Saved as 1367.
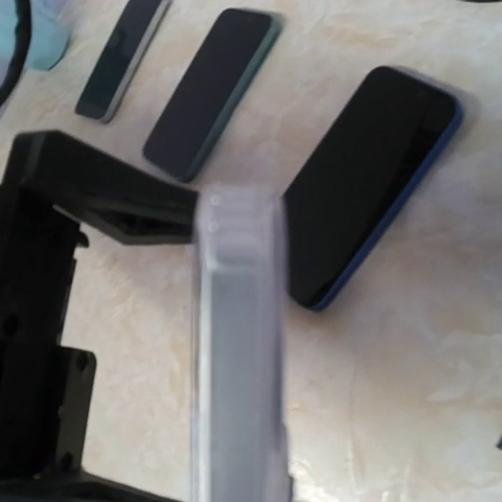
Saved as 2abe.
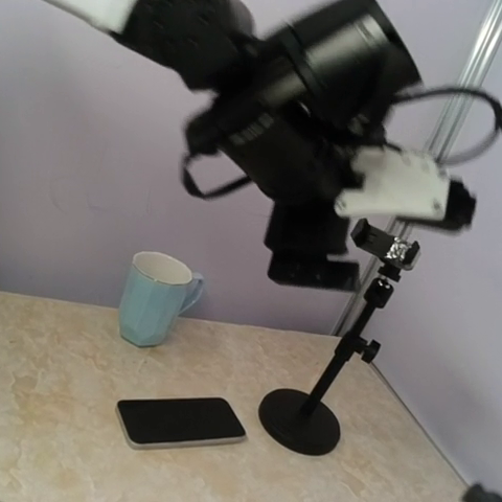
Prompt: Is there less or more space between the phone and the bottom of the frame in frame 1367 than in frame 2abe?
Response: more

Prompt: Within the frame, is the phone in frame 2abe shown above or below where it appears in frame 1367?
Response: below

